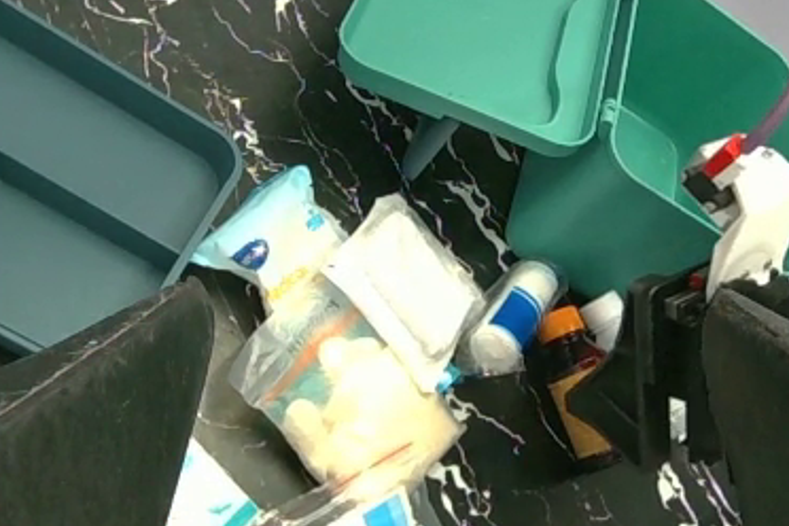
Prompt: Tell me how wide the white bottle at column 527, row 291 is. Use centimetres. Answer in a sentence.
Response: The white bottle at column 527, row 291 is roughly 3.1 cm across.

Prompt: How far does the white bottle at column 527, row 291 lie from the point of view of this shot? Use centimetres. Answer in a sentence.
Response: Seen from the camera, the white bottle at column 527, row 291 lies at a depth of 51.2 cm.

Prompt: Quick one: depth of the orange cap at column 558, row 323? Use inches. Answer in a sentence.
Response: Along the camera's viewing axis, the orange cap at column 558, row 323 is 20.5 in out.

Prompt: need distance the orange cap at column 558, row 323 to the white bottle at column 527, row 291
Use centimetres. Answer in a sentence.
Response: The segment joining the orange cap at column 558, row 323 and the white bottle at column 527, row 291 has a length of 3.1 cm.

